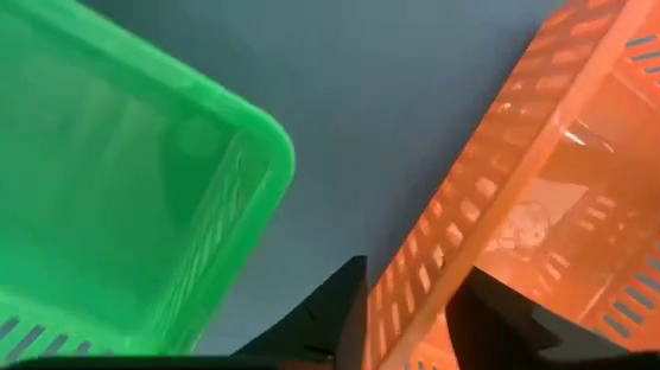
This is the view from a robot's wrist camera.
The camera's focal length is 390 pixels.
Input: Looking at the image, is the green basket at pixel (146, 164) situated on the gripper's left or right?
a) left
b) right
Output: a) left
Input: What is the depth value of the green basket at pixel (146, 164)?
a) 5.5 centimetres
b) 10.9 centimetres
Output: b) 10.9 centimetres
